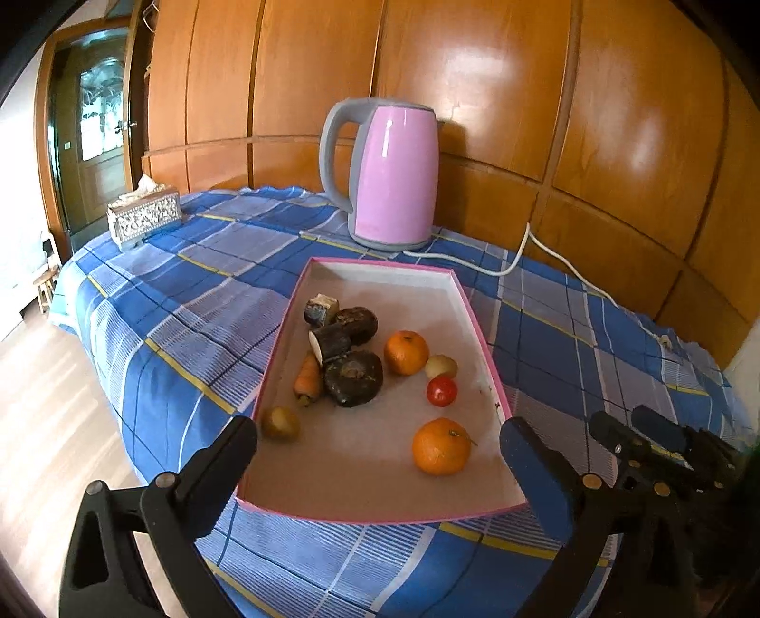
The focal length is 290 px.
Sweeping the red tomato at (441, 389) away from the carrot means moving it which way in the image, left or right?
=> Right
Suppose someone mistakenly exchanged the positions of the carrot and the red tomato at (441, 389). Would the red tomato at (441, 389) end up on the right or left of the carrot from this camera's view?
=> Left
